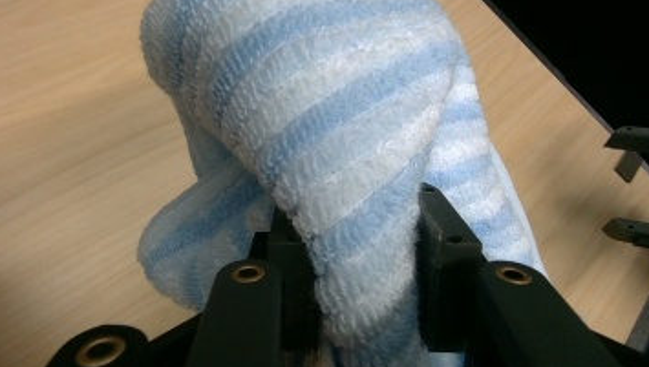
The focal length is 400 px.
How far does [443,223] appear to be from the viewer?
0.082 metres

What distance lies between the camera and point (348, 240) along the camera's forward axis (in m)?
0.078

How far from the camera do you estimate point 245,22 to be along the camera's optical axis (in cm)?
7.9

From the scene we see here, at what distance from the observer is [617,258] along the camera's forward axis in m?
0.381

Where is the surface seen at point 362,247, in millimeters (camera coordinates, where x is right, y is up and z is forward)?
(8, -13, 79)

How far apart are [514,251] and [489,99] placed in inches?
13.80

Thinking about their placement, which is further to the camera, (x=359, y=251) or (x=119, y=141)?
(x=119, y=141)

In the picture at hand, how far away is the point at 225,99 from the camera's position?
0.269 ft

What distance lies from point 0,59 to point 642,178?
24.14 inches

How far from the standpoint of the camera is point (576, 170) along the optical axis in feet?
1.365

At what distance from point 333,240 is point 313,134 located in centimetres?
2.1

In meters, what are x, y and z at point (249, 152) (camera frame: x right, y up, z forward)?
(-0.015, 0.006, 0.082)

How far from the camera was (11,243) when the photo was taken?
0.770 ft

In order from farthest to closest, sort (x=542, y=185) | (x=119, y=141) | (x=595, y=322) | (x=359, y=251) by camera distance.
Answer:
(x=542, y=185) > (x=595, y=322) > (x=119, y=141) > (x=359, y=251)

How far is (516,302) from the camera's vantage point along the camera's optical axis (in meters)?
0.064

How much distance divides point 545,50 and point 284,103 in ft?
2.192

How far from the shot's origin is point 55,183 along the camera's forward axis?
0.839 ft

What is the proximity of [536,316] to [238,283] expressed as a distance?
48 millimetres

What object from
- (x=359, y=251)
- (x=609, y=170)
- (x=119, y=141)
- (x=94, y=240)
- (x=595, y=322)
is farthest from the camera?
(x=609, y=170)

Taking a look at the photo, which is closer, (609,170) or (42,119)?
(42,119)

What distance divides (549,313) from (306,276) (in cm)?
4.3

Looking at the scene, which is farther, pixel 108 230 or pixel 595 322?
pixel 595 322

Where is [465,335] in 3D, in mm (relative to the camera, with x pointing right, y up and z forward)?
(27, -30, 77)
